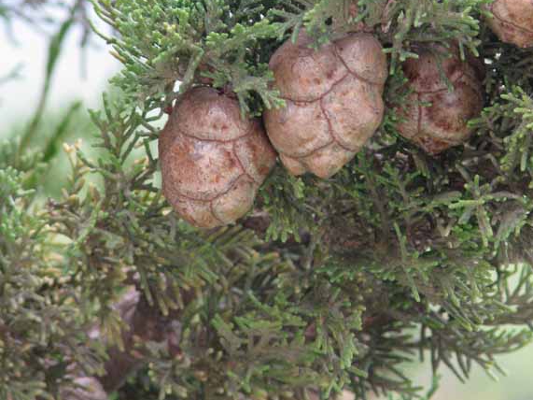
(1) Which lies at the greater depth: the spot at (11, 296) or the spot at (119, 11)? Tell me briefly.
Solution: The spot at (11, 296) is the farther one.
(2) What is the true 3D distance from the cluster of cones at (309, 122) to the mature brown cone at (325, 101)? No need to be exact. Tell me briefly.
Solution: approx 6 mm
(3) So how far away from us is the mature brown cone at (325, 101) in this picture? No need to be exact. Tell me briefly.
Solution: The mature brown cone at (325, 101) sits about 325 mm away.
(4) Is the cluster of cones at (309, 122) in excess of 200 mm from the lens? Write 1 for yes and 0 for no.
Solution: 1
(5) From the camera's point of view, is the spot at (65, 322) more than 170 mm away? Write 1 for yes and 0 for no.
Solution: 1
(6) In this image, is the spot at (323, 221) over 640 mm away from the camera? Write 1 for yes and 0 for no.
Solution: 0
